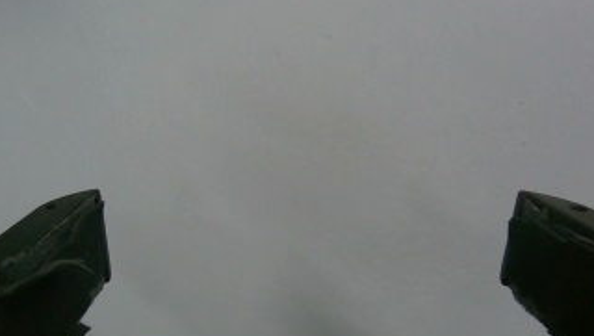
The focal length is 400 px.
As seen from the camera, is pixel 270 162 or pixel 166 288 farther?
pixel 270 162

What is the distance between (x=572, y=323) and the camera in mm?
76

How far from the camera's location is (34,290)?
60 mm

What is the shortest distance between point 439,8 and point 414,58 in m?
0.049

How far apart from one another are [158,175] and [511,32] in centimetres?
21.4

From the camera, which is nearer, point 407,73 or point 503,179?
point 503,179

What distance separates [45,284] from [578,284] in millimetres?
92

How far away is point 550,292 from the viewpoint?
0.080m

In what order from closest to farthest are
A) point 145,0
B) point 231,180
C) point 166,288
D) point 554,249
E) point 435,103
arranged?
point 554,249
point 166,288
point 231,180
point 435,103
point 145,0

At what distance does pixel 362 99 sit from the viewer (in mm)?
214

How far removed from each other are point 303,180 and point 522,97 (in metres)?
0.124

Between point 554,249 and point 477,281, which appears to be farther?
point 477,281

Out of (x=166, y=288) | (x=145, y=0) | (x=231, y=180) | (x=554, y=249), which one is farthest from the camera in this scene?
(x=145, y=0)

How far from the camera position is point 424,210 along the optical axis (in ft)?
0.587

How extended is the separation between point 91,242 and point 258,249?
0.306 feet

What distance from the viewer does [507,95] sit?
0.713 feet

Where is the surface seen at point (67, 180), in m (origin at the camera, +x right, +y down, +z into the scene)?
(-0.107, 0.006, 0.180)

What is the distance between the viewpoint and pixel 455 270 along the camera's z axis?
16.5 centimetres

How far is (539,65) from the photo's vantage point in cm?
23.0

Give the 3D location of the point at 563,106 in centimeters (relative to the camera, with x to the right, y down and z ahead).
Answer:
(13.3, -3.1, 21.4)

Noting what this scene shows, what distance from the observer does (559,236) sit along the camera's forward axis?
7.8 cm

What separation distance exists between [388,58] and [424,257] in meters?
0.116

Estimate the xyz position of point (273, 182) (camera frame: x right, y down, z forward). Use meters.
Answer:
(-0.011, 0.007, 0.184)
